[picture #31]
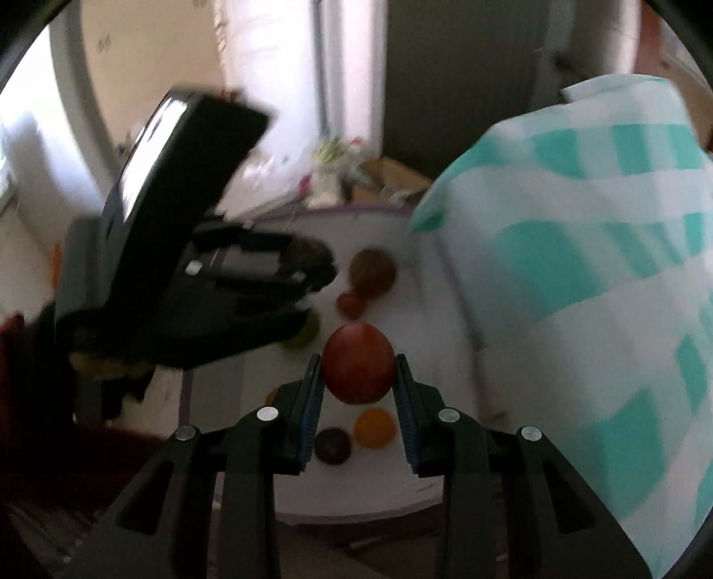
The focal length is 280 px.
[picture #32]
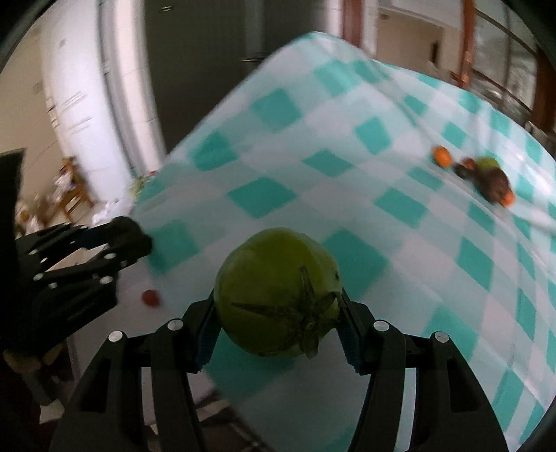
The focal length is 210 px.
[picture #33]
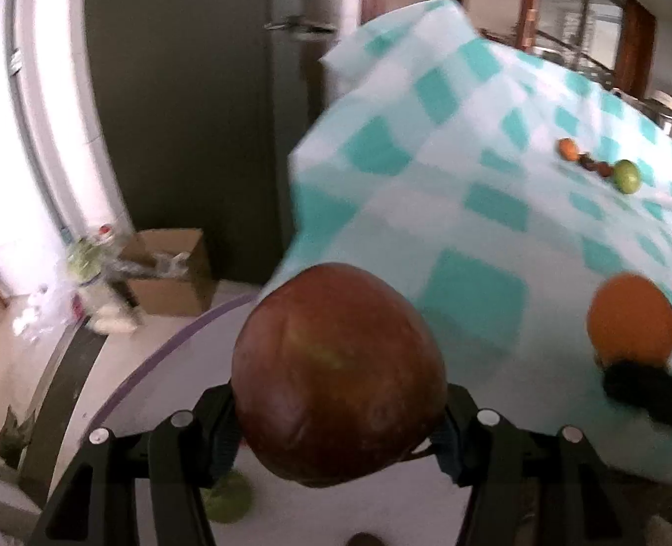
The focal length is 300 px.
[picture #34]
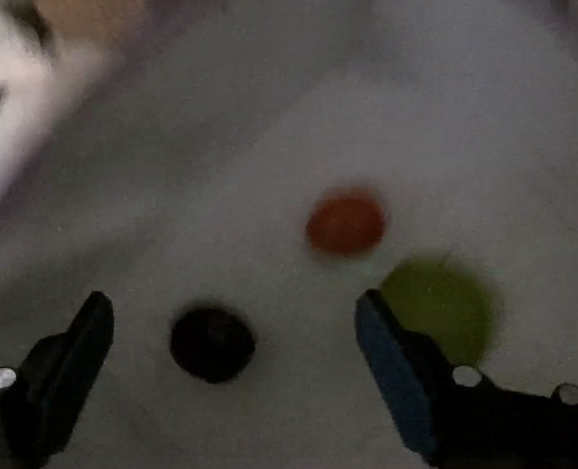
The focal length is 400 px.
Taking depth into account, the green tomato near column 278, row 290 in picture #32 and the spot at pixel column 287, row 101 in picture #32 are 11.4 inches apart.
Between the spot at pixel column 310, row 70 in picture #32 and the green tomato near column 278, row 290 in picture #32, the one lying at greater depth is the spot at pixel column 310, row 70 in picture #32.
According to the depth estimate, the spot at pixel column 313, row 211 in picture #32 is 8.3 inches from the camera.
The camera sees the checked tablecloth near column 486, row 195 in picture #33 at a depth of 9.8 inches.
